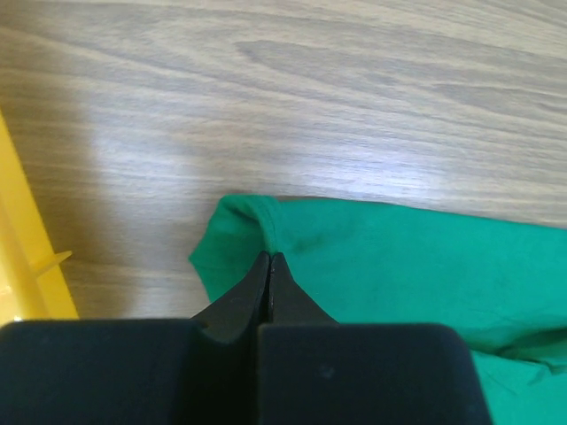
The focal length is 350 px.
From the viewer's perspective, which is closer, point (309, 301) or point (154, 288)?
point (309, 301)

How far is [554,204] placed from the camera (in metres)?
0.230

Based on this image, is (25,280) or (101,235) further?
(101,235)

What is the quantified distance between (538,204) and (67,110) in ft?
0.924

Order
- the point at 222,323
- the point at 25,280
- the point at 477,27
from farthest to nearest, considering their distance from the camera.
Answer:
1. the point at 477,27
2. the point at 25,280
3. the point at 222,323

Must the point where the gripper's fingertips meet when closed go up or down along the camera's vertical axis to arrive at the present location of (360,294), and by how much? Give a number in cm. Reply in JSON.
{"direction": "down", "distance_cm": 3.0}

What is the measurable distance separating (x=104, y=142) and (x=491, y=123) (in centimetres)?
22.0

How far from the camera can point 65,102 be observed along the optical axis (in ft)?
0.534

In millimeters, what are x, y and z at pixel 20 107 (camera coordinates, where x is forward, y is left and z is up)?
(159, 123, 51)

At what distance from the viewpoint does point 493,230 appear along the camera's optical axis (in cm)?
22.1

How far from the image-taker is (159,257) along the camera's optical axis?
183 millimetres

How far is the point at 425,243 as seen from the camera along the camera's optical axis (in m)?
0.213

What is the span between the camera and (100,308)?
181 millimetres

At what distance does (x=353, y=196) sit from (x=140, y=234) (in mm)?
118

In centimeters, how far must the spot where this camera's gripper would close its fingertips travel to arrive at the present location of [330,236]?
5.9

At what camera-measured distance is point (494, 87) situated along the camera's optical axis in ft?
0.680

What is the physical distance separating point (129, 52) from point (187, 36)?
0.094 ft

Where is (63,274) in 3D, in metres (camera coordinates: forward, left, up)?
(0.175, 0.113, -0.029)

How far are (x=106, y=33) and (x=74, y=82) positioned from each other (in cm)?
2.8

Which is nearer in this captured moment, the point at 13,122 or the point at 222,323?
the point at 222,323

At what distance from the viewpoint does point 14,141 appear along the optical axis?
0.161 m

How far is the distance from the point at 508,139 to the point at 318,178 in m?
0.126

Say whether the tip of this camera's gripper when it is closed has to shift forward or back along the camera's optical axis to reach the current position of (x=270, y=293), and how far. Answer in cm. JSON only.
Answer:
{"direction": "back", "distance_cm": 5.0}

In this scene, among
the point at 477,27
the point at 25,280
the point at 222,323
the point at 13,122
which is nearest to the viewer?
the point at 222,323

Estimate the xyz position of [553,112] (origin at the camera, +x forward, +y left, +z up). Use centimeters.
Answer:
(21.8, -17.0, 6.7)

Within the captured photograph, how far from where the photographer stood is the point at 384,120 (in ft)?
0.644

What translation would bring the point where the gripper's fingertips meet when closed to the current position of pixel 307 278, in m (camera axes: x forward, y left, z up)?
(0.052, -0.018, -0.019)
